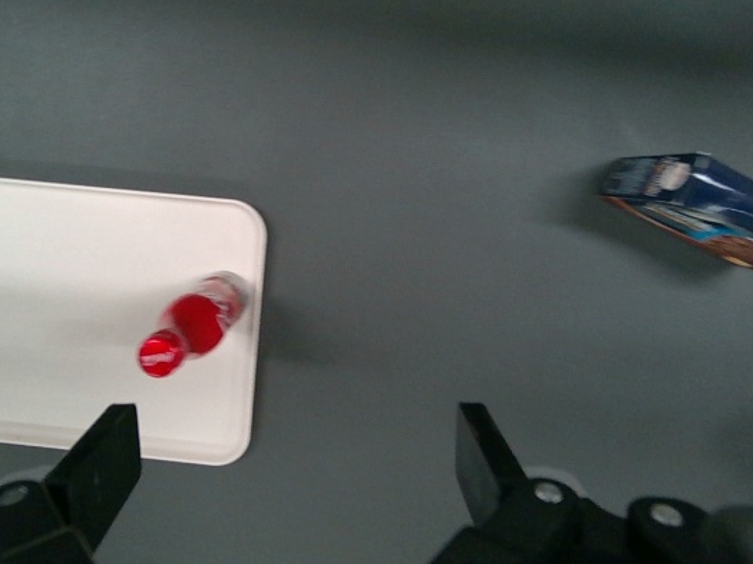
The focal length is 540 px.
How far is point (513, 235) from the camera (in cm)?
52.6
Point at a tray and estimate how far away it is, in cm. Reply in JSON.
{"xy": [27, 291], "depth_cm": 54.0}
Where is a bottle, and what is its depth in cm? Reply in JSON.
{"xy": [195, 324], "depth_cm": 40.6}
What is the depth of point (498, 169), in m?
0.521
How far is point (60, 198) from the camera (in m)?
0.531
